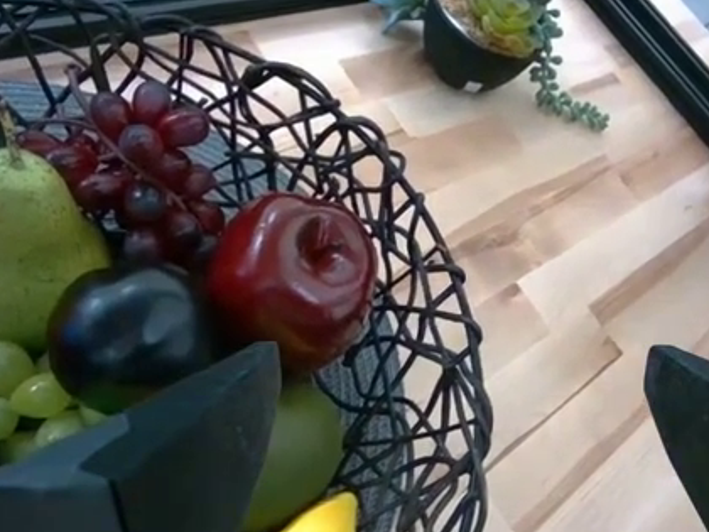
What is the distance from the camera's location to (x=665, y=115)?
0.542 meters

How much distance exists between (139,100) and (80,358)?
4.81 inches

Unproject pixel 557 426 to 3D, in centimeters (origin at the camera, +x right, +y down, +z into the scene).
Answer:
(13.3, 10.5, 34.4)

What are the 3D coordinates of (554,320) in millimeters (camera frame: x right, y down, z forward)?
(145, 39, 381)

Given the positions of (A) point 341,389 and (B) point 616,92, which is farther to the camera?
(B) point 616,92

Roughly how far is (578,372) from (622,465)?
0.217 feet

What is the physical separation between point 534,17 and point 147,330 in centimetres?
37.5

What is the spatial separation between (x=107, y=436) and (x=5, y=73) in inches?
14.53

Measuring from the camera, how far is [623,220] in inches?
17.75

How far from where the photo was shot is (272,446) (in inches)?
8.67

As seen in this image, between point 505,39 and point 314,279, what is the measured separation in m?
0.292

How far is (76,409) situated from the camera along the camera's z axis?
0.736ft

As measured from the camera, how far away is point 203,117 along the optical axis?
0.260 m

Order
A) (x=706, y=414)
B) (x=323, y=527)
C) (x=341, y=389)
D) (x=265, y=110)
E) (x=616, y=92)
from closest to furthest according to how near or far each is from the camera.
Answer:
(x=706, y=414), (x=323, y=527), (x=341, y=389), (x=265, y=110), (x=616, y=92)

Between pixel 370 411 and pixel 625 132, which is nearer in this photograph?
pixel 370 411

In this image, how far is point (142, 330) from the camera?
19.3 cm

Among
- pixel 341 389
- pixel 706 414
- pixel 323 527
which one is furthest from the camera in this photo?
pixel 341 389

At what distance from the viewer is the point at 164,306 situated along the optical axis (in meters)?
0.200

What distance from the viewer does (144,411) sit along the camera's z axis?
0.255 feet

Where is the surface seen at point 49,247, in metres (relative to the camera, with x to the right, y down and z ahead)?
(-0.118, -0.007, 0.226)

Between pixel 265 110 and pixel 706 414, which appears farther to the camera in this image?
pixel 265 110

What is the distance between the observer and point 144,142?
0.246 m

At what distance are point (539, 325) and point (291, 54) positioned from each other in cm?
27.6
